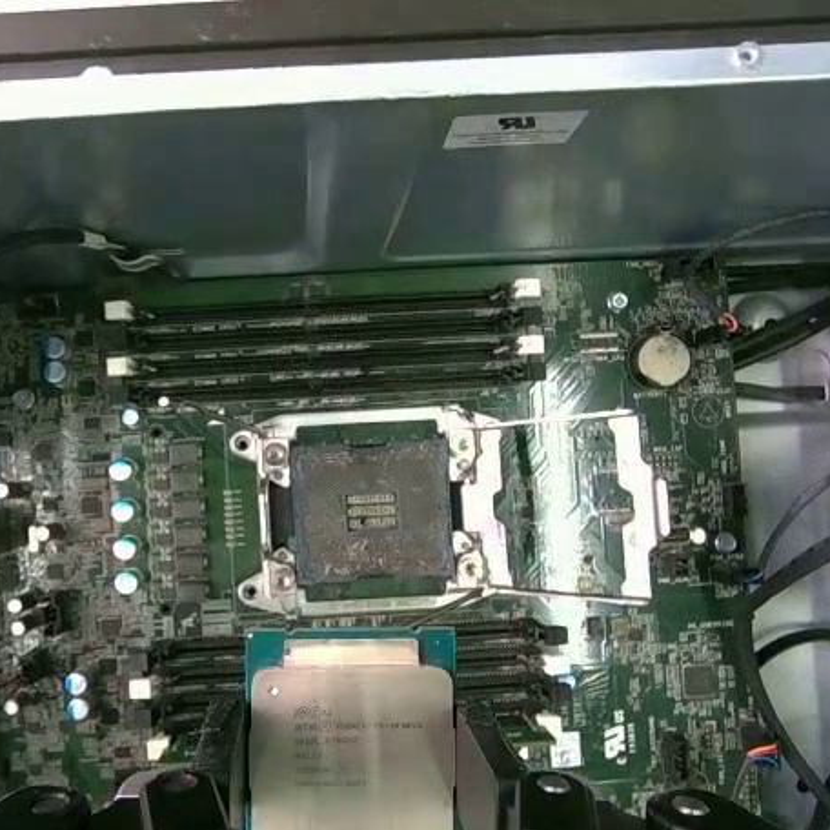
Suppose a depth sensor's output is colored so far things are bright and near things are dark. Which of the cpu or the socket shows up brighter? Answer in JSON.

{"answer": "the socket"}

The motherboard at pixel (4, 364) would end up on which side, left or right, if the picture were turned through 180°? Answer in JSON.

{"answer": "right"}

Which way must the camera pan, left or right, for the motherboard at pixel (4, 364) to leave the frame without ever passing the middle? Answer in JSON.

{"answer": "right"}

